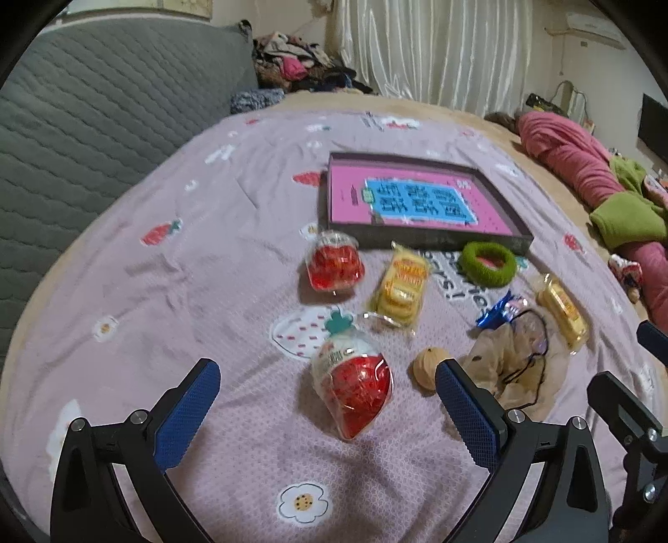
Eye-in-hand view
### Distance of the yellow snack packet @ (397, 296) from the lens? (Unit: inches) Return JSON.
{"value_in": 8.6}

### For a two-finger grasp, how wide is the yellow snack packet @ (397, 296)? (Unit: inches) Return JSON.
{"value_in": 1.6}

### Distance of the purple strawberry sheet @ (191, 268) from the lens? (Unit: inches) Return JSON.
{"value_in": 10.3}

